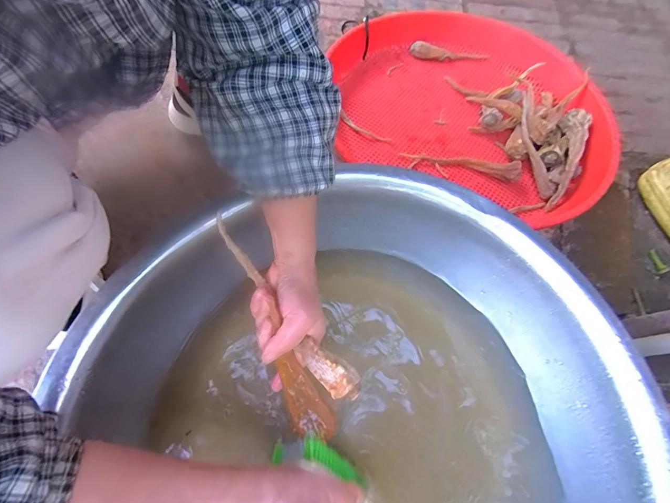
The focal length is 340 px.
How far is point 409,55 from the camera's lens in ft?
2.337

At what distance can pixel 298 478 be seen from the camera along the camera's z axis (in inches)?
11.80

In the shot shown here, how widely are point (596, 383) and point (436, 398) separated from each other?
162 mm

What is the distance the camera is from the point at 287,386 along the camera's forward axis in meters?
0.349

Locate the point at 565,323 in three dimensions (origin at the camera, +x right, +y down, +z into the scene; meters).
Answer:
(0.250, 0.078, 0.377)

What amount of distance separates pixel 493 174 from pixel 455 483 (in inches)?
17.56

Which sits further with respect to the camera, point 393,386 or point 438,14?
point 438,14

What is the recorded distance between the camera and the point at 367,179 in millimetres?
388

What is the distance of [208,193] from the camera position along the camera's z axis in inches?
20.67

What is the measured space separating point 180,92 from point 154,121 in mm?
105

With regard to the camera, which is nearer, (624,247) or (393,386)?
(393,386)

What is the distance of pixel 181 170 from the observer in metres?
0.538

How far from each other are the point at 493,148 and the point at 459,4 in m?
0.458

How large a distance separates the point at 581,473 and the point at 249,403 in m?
0.362

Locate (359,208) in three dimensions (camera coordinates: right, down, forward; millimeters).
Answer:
(29, -54, 416)

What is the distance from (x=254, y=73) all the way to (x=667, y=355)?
1.653 ft

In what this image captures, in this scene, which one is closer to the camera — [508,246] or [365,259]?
[508,246]

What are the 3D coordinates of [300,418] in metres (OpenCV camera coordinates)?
(-0.036, 0.173, 0.352)

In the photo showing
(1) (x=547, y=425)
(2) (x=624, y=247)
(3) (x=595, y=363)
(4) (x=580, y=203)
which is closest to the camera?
(3) (x=595, y=363)

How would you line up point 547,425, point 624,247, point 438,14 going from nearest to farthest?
point 547,425, point 624,247, point 438,14

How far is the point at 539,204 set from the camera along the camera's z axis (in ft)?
1.812

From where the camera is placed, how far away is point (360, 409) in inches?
16.42

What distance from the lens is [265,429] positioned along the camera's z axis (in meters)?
0.386
